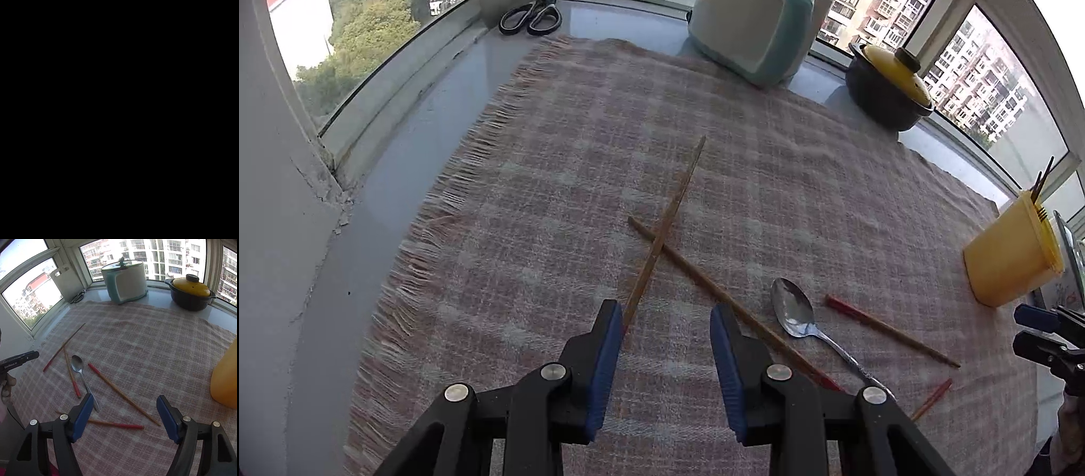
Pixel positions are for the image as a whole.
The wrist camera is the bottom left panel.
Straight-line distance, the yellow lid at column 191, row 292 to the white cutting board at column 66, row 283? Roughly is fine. 63 cm
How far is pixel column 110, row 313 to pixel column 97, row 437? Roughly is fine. 38 cm
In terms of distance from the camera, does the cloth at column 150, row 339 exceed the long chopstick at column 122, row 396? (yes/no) yes
